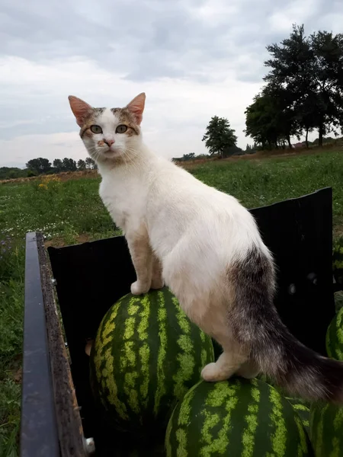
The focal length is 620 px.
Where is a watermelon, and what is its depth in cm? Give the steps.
Location: (146, 360)
Endpoints: (123, 430), (168, 289)
Span in the image = √((168 - 123)² + (430 - 289)²) = 148 px
True span ≈ 28.4 cm
Distance = focal length · true span / span in the image = 620 · 28.4 / 148 = 119.0 cm
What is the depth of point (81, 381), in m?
1.353
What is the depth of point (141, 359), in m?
1.174
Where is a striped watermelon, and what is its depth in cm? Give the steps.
Location: (235, 422)
Endpoints: (170, 420), (302, 426)
Span in the image = √((302 - 170)² + (426 - 420)²) = 132 px
True span ≈ 21.8 cm
Distance = focal length · true span / span in the image = 620 · 21.8 / 132 = 102.4 cm
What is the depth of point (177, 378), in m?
1.172
